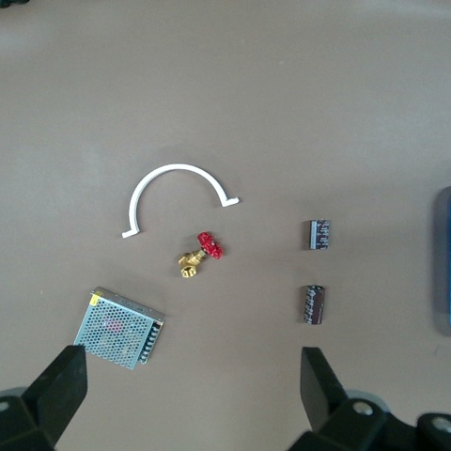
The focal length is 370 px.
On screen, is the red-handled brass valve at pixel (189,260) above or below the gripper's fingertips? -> above
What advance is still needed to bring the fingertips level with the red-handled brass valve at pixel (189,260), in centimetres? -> about 43.3 centimetres
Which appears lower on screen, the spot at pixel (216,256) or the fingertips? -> the fingertips
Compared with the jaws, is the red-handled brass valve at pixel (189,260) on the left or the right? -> left
